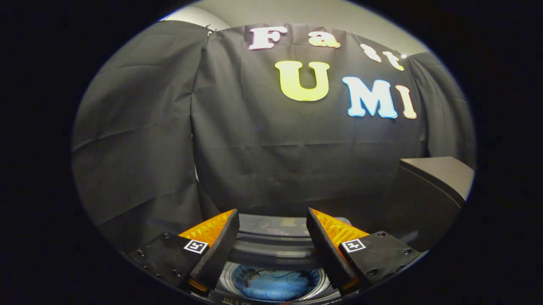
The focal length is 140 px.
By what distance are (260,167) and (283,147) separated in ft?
0.583

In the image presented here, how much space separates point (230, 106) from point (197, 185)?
51.0 centimetres

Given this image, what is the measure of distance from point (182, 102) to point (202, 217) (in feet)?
2.312

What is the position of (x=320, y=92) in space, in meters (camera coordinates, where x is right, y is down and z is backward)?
(0.257, -0.428, -0.682)

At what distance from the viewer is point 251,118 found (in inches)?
27.55

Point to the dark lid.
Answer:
(428,190)

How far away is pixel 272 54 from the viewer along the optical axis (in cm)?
62.5

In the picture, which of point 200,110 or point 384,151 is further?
point 384,151

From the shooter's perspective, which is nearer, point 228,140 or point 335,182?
point 228,140

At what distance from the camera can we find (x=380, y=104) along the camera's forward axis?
2.000 feet

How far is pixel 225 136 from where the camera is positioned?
0.684 meters

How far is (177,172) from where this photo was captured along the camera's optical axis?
522 millimetres

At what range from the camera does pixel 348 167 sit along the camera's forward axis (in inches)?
29.27

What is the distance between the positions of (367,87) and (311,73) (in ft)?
1.213

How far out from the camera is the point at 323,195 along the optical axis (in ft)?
2.596

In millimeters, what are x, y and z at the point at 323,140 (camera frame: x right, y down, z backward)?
(264, -114, -733)

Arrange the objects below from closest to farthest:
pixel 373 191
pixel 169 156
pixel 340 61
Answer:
pixel 169 156 → pixel 340 61 → pixel 373 191

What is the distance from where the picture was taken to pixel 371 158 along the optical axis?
2.310 feet
